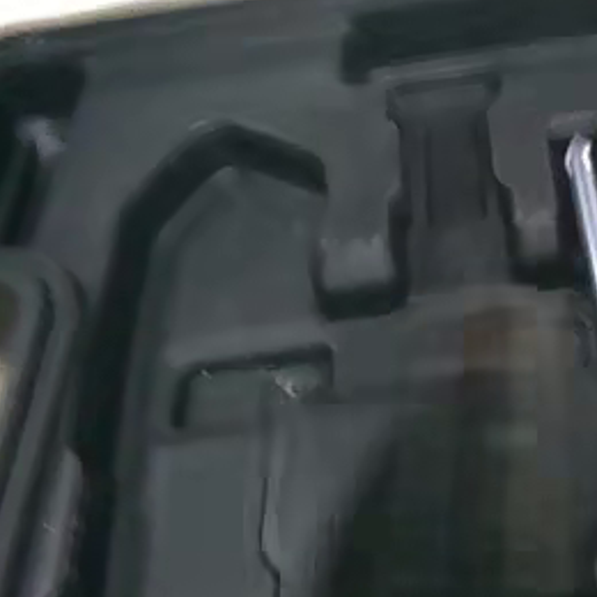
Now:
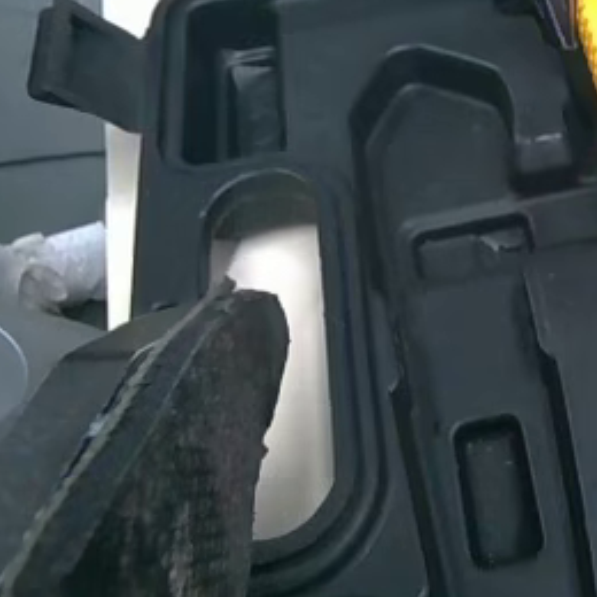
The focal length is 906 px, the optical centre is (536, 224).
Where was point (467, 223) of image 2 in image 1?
[255, 354]
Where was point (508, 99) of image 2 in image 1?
[326, 191]
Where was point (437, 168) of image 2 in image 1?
[232, 276]
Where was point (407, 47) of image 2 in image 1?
[216, 121]
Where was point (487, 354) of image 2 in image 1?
[220, 546]
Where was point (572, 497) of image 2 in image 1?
out of view
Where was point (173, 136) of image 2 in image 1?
out of view
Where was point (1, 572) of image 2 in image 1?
on the gripper
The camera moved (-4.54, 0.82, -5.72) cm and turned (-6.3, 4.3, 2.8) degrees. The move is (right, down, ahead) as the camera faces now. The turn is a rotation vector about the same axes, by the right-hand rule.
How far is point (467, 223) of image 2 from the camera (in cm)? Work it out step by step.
Same point in image 1: (255, 354)
Lens distortion: small
Corrected for the turn = (255, 354) rotated by (6.3, -4.3, -2.8) degrees = (186, 271)
Parallax in x = 186 - 467 = -281 px
Pixels from centre = 186 - 536 = -350 px
Depth = (focal length × move right - pixels from centre × move ahead) / parallax = (906 × (-4.54) - (-350) × (-5.72)) / (-281) = (-4113.24 - 2002) / (-281) = -6115.24 / (-281) = 21.8 cm
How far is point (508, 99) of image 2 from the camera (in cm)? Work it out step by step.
Same point in image 1: (326, 191)
Lens distortion: small
Corrected for the turn = (326, 191) rotated by (6.3, -4.3, -2.8) degrees = (247, 101)
Parallax in x = 247 - 508 = -261 px
Pixels from centre = 247 - 536 = -289 px
Depth = (focal length × move right - pixels from centre × move ahead) / parallax = (906 × (-4.54) - (-289) × (-5.72)) / (-261) = (-4113.24 - 1653.08) / (-261) = -5766.32 / (-261) = 22.1 cm
